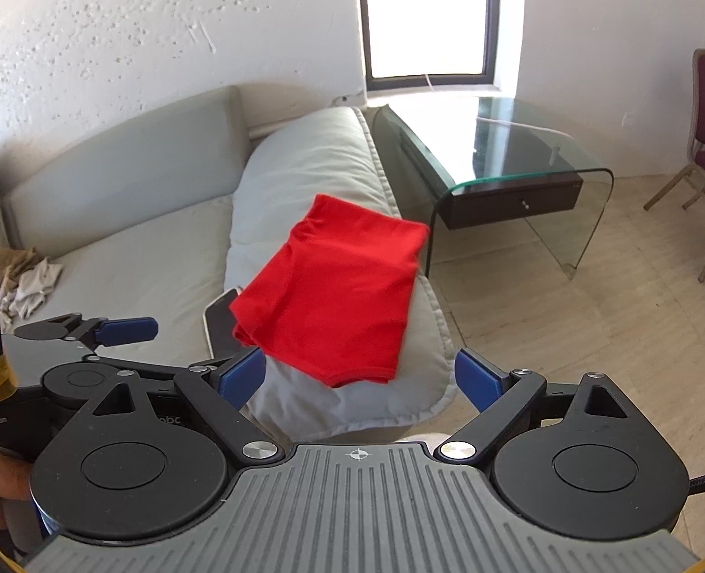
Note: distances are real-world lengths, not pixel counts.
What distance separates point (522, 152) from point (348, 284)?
1.848 ft

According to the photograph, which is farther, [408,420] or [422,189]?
[422,189]

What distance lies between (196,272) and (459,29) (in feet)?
3.347

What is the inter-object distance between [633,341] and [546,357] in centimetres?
31.1

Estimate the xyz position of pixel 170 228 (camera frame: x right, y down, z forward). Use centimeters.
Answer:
(-42.8, -13.3, 69.8)

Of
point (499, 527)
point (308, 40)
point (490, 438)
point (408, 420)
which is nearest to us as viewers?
point (499, 527)

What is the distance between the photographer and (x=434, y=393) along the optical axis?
13.58 inches

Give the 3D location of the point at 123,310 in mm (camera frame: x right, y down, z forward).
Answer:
(-453, 50, 550)

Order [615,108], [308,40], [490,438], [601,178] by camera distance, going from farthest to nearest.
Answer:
[615,108] → [308,40] → [601,178] → [490,438]

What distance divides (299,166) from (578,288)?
84.7 cm

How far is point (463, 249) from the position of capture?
1.002 metres

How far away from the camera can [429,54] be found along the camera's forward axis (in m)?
0.854

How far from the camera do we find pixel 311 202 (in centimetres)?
53.7

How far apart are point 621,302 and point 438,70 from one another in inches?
36.91

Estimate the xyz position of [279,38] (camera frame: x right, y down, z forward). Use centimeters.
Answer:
(-18.9, -62.1, 66.1)

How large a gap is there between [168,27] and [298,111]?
452 mm

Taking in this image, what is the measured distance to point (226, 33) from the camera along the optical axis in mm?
616

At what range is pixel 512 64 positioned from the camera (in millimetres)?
802

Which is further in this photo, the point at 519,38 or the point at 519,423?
the point at 519,38

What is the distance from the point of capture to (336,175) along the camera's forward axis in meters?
0.567

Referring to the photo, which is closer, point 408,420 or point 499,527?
point 499,527

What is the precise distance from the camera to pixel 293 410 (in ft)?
1.240

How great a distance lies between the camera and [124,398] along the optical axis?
73 millimetres
